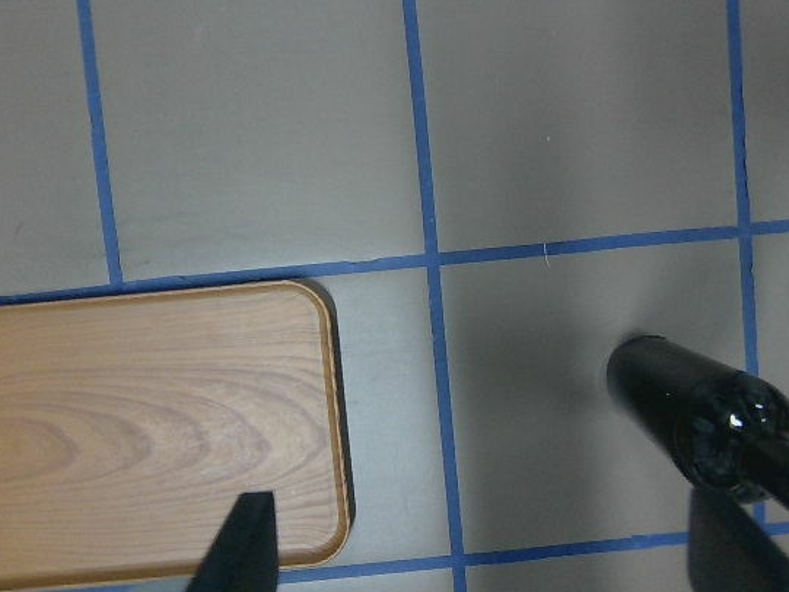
- Is the tray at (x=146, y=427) to your left, gripper-wise?
1) No 2) Yes
- 2) Yes
- In this wrist-cam shot, is the standing bottle on the left or the right side of the fingers?
1) left 2) right
- 2) right
- how much further forward from the jaw tips to the tray
1) 0.35 m 2) 0.50 m 3) 0.25 m 4) 0.18 m
- 1) 0.35 m
- Tell me the distance between the camera and the standing bottle.
1) 0.08 m 2) 0.77 m 3) 0.35 m 4) 0.16 m
- 3) 0.35 m
